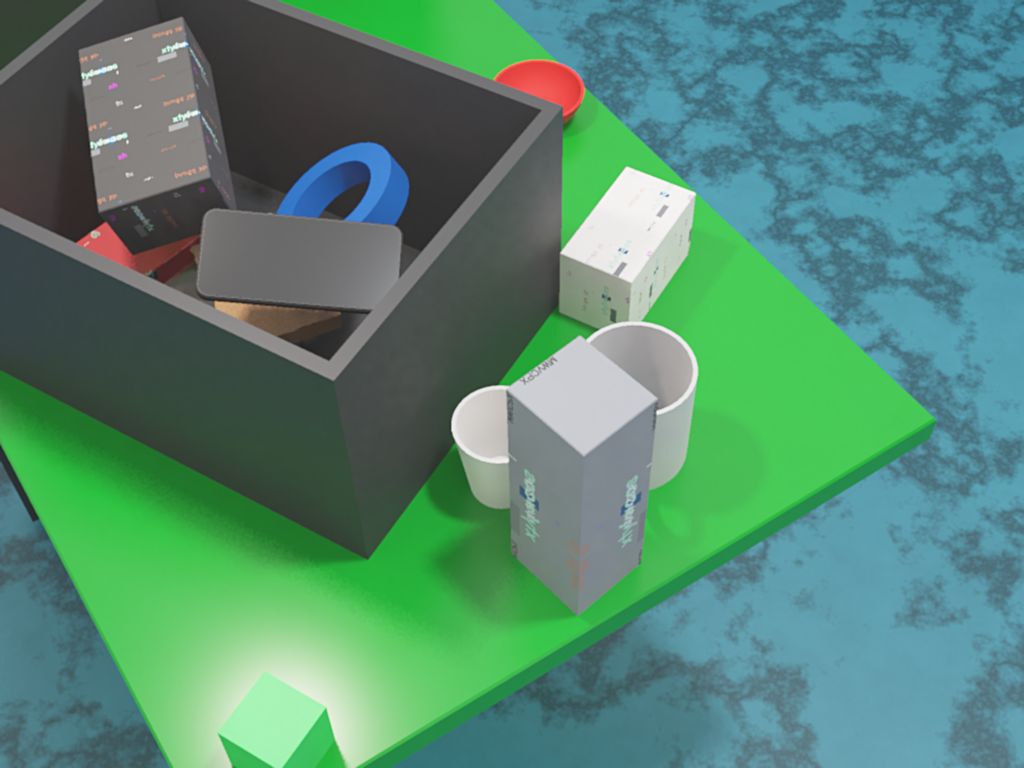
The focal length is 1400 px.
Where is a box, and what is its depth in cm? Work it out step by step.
Position in the image: (579, 472)
Opposite edges: (509, 478), (650, 473)
Size in pixels = √((650 - 509)² + (478 - 473)²) = 141 px
Physical size ≈ 9.8 cm
Distance from the camera = focal length × physical size / size in pixels = 1400 × 9.8 / 141 = 97.3 cm
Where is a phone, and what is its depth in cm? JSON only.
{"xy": [296, 261], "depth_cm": 101.4}
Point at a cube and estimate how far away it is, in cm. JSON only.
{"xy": [276, 728], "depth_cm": 92.2}
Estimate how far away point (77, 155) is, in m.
1.181
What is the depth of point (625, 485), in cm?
94.1
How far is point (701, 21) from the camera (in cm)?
247.1
